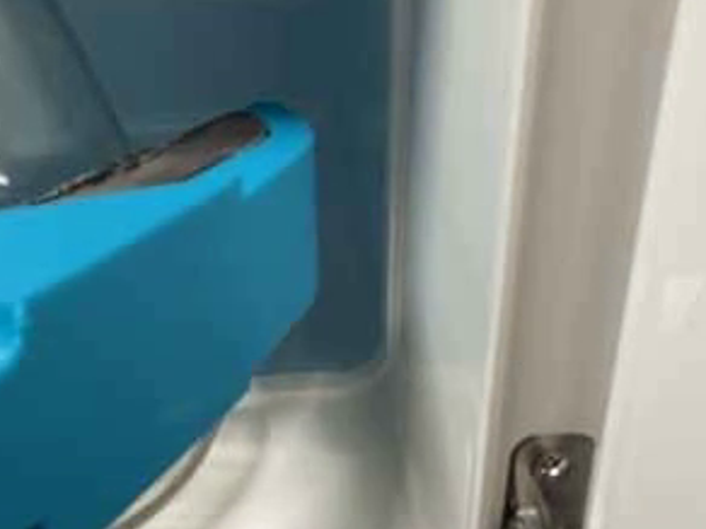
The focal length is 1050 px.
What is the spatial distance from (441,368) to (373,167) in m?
0.052

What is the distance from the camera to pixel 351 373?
0.733 ft

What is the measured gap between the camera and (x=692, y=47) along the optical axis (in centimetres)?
10.0

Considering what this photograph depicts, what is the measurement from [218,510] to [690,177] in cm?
12.3

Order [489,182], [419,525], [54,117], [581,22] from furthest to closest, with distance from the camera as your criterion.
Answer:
[419,525]
[54,117]
[489,182]
[581,22]

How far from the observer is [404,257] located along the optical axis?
198 mm

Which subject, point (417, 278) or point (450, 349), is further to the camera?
point (417, 278)

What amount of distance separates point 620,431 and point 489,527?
33 mm

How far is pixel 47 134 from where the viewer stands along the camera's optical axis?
156mm

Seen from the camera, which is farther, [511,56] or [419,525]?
[419,525]

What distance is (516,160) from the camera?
0.119 metres

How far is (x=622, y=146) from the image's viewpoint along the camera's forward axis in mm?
113

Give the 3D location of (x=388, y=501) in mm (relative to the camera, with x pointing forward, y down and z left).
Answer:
(194, 44, -7)

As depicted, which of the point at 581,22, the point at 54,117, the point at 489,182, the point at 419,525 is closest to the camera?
the point at 581,22

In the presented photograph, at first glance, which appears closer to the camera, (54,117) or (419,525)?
(54,117)

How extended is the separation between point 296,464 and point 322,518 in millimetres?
16

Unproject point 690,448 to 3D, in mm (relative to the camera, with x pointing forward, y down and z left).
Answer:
(114, 20, -37)

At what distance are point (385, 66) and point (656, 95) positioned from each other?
0.303 feet

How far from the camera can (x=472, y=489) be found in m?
0.150

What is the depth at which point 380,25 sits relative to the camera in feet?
0.633

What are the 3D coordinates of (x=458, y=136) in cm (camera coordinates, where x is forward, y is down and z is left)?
(14.8, -1.8, -1.5)

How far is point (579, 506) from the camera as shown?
0.139 metres

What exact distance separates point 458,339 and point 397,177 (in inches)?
1.99
